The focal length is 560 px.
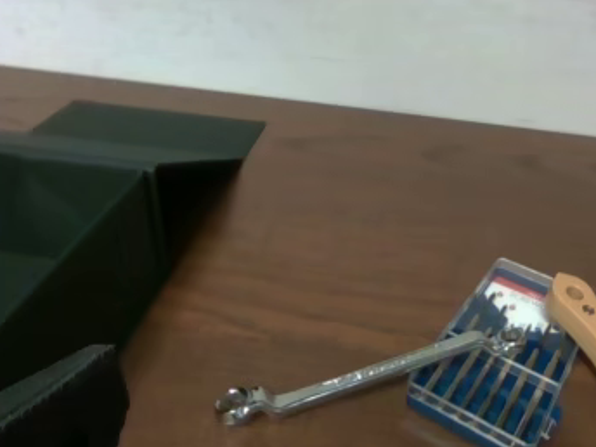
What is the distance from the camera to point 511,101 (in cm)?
54.7

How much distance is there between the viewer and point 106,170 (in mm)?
333

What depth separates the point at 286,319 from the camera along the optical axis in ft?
1.14

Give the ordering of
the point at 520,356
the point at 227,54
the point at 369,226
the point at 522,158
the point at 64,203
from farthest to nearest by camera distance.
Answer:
the point at 227,54
the point at 522,158
the point at 369,226
the point at 64,203
the point at 520,356

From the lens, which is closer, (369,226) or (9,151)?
(9,151)

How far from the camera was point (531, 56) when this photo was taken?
517 mm

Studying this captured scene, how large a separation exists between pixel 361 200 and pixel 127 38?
1.099 ft

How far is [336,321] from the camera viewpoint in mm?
346

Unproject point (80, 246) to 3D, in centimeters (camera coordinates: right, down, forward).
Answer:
(-9.9, 1.0, 28.1)

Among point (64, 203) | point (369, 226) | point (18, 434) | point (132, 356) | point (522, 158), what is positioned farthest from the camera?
point (522, 158)

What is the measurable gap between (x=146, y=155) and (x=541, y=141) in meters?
0.38

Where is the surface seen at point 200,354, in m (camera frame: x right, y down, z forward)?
(-0.052, 0.072, 0.328)

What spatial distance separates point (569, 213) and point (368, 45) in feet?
0.85

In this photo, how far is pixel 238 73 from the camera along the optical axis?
2.006 feet

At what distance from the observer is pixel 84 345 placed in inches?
11.58

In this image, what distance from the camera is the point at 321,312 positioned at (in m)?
0.35

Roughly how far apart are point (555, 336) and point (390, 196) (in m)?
0.19

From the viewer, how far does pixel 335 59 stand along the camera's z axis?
0.57 meters

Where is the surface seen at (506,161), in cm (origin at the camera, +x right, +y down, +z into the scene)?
(19.9, -5.8, 51.1)

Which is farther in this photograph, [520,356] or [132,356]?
[132,356]

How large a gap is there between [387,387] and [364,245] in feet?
0.42

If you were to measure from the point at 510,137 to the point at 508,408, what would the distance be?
35.6 cm

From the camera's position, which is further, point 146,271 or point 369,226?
point 369,226
